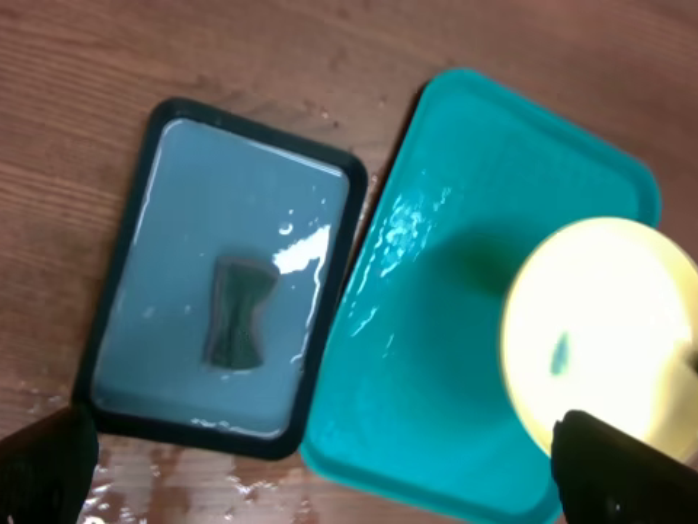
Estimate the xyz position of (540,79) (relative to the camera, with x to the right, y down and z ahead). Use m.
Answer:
(0.203, -0.194, 0.510)

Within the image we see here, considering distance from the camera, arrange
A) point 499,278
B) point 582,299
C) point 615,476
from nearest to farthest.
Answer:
1. point 615,476
2. point 582,299
3. point 499,278

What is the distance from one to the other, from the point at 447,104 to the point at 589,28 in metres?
0.20

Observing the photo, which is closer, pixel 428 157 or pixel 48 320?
pixel 48 320

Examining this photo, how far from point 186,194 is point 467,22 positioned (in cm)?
33.1

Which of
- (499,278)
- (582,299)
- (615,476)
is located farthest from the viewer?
(499,278)

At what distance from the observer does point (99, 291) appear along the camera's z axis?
0.39 m

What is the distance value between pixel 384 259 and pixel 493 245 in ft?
0.39

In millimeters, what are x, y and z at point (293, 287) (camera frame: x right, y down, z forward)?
(-52, 23, 430)

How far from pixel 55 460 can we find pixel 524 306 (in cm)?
31.6

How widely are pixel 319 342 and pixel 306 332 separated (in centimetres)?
1.5

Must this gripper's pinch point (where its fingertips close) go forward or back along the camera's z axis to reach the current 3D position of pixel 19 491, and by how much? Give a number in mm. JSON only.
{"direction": "back", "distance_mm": 26}

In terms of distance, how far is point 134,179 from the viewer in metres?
0.39

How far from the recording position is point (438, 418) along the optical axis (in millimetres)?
474

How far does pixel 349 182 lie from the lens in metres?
0.44

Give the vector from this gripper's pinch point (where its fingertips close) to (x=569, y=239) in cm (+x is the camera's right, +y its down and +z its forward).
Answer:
(16.6, -5.0, 25.6)

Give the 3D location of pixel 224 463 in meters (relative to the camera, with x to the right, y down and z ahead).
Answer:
(-0.112, 0.181, 0.418)

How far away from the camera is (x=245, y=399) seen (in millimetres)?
417

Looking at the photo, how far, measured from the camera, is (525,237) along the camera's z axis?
0.50 metres

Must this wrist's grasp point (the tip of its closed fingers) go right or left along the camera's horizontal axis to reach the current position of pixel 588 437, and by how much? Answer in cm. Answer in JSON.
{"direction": "right", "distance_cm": 4.9}

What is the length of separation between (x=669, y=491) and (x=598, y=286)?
33.0 cm

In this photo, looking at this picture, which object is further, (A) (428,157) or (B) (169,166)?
(A) (428,157)

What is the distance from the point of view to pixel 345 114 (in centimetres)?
45.0

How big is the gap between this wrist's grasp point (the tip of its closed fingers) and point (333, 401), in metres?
0.36

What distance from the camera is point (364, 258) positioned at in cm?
44.9

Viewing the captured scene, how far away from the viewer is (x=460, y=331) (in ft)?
1.58

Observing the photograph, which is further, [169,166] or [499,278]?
[499,278]
